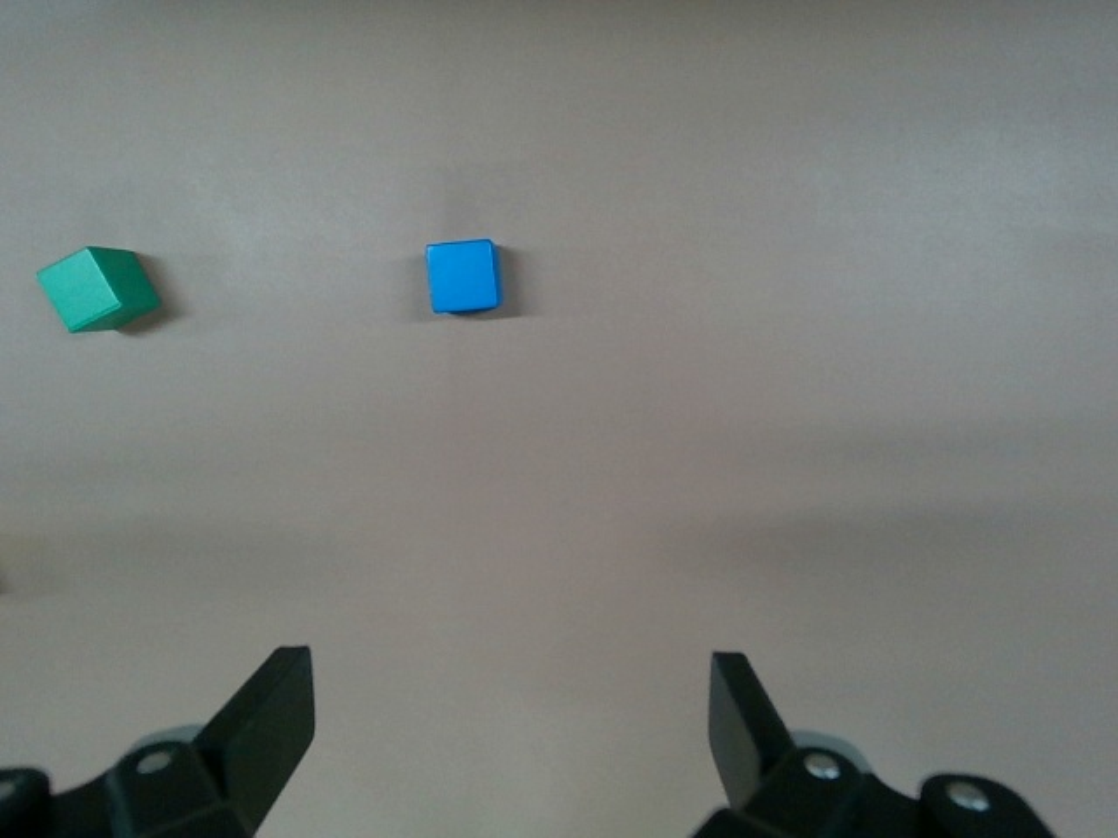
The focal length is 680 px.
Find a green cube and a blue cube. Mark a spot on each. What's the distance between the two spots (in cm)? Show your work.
Green cube: pixel (98, 288), depth: about 49.9 cm
Blue cube: pixel (463, 269), depth: about 49.0 cm
Gap across the image: about 27.4 cm
Depth gap = 49.9 - 49.0 = 0.9 cm
Total distance = sqrt(gap across the image^2 + depth gap^2) = sqrt(27.4^2 + 0.9^2) = 27.4 cm
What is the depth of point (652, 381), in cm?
55.6
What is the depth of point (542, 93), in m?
0.519
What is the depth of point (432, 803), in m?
0.633
